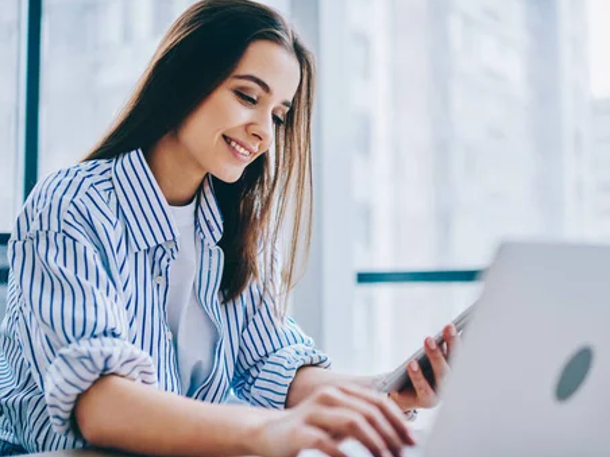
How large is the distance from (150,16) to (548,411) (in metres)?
2.75

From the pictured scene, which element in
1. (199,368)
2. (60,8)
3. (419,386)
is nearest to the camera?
(419,386)

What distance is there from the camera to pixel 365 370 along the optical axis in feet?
10.8

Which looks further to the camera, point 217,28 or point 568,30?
point 568,30

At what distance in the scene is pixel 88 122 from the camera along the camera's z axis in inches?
108

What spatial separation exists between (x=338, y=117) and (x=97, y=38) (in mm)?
1037

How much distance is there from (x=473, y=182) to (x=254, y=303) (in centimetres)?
211

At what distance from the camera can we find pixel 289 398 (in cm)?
121

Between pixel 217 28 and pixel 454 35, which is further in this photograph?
pixel 454 35

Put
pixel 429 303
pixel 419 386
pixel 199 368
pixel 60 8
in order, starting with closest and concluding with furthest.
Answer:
pixel 419 386 → pixel 199 368 → pixel 60 8 → pixel 429 303

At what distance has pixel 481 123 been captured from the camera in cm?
321

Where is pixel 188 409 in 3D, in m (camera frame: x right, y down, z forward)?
(-0.13, 0.19, 0.79)

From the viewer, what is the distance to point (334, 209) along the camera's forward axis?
3.17 metres

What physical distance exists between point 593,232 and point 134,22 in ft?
6.59

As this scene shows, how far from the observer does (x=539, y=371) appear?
0.54m

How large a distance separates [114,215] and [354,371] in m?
2.30

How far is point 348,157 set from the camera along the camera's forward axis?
3256 mm

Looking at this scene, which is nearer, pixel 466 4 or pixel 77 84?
pixel 77 84

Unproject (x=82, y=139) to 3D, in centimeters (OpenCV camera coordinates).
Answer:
(-82, -33, 273)

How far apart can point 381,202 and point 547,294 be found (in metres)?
2.98

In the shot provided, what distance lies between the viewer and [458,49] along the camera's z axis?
3296 millimetres

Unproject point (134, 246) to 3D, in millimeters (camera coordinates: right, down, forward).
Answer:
(-255, 26, 1104)

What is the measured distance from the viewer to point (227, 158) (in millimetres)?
1261
